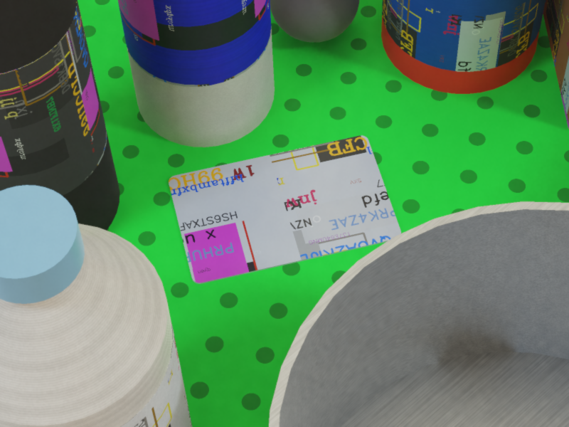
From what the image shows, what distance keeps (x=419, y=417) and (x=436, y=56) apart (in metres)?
0.159

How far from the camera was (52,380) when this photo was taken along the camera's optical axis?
37.7 centimetres

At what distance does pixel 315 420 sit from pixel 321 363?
0.103ft

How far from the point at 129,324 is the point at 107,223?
0.544 feet

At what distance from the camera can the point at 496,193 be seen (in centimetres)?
55.5

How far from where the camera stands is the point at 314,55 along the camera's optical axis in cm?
59.9

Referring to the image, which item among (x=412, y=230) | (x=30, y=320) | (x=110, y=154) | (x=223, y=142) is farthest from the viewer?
(x=223, y=142)

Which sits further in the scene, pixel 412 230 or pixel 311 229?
pixel 311 229

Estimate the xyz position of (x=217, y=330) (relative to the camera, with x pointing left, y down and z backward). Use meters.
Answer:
(0.026, 0.045, -0.522)

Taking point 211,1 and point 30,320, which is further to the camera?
point 211,1

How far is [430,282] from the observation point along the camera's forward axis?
459 millimetres

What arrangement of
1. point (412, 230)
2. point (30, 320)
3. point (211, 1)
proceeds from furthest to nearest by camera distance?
point (211, 1), point (412, 230), point (30, 320)

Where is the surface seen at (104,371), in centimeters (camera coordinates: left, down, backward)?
(5.1, 4.5, -38.2)

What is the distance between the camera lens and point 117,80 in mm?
594

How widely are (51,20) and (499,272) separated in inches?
6.82

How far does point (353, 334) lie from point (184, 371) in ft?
0.292

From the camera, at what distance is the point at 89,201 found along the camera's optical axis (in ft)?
1.726

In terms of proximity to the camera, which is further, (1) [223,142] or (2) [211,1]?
(1) [223,142]

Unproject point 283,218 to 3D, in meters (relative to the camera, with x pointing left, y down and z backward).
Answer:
(0.000, 0.002, -0.550)

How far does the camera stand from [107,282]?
38.3cm

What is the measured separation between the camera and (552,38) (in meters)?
0.590

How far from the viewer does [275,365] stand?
0.513 meters

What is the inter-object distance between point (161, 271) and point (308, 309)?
61 millimetres
